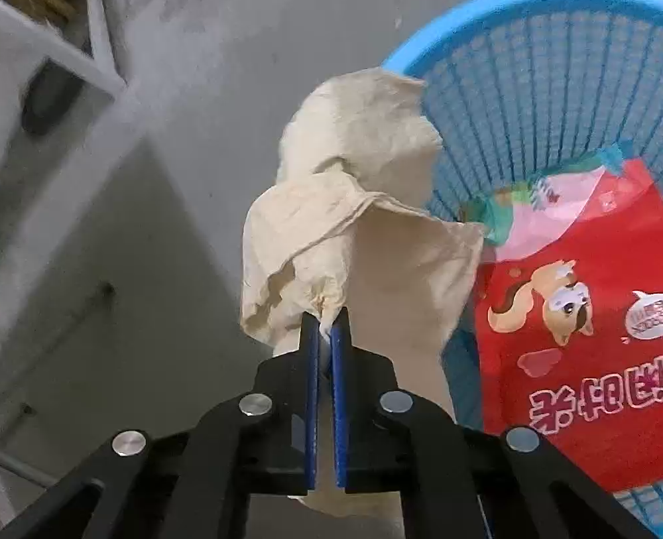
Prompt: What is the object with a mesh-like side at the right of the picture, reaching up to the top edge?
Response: A blue plastic basket

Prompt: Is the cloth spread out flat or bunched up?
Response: The cloth is bunched up and creased.

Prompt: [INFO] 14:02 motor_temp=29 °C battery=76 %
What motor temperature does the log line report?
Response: The log line reports a motor temperature of 29 °C.

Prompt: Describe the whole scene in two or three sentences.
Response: A black gripper with blue-lined jaws is holding a cream-coloured cloth above a grey surface. To the right is a blue mesh basket with a red packet in it, printed with a cartoon animal. Shadows and some rod-like parts can be seen on the left.

Prompt: What is the distance between the surface at x=518, y=71 and the blue basket at pixel x=622, y=66, measured point to point, in mm?
Response: approx. 65 mm

Prompt: Report the point-to-point distance between the red snack packet at pixel x=610, y=337 and the surface at x=178, y=93. In mm, please.
Response: approx. 601 mm

Prompt: Say the depth of the red snack packet at pixel x=610, y=337. In mm, please.
Response: approx. 172 mm

Prompt: Work out how far the blue basket at pixel x=622, y=66 is from the camera's viewpoint. In mm, please.
Response: approx. 158 mm

